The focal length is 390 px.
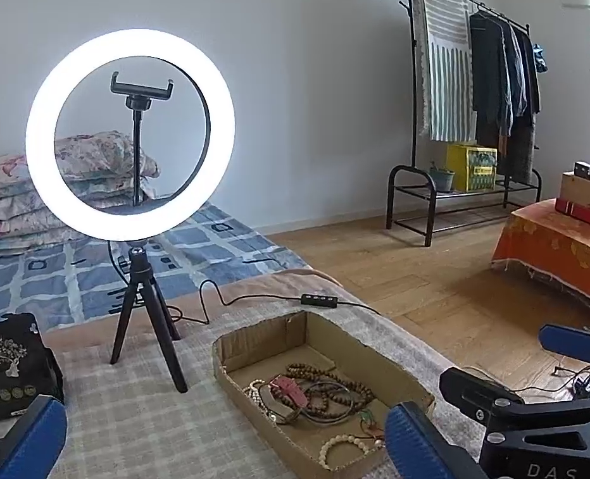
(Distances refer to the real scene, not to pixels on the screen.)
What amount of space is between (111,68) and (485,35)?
235.1cm

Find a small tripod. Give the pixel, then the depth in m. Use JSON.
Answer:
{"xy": [156, 311], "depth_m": 0.494}

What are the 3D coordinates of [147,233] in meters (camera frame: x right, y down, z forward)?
(-0.183, -0.010, 0.463)

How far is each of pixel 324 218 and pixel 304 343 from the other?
1.73 m

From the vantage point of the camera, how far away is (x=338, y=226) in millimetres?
2273

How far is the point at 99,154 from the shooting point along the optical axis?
1.09m

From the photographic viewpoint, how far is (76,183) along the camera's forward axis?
3.563ft

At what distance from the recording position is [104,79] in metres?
1.44

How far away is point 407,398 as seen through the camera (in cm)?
43.5

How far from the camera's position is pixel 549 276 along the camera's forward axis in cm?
146.1

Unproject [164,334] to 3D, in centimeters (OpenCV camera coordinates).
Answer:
(-17.5, 12.8, 49.6)

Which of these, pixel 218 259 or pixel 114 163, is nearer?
pixel 218 259

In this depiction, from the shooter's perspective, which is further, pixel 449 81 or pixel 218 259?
pixel 449 81

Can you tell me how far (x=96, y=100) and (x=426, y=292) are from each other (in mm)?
1584

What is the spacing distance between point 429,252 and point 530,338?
31.04 inches

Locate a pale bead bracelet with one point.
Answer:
[343, 449]

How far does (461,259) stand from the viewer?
1.85m

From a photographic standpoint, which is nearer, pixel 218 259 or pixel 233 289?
pixel 233 289

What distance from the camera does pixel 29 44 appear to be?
1.21 m
